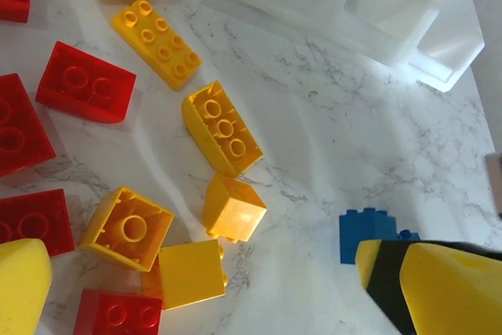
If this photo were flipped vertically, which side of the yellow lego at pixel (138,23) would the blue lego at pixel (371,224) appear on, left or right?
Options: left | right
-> right
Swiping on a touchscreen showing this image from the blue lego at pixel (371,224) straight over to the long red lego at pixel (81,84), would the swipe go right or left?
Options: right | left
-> left
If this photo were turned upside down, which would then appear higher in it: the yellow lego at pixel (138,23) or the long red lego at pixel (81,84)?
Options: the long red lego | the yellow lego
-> the long red lego
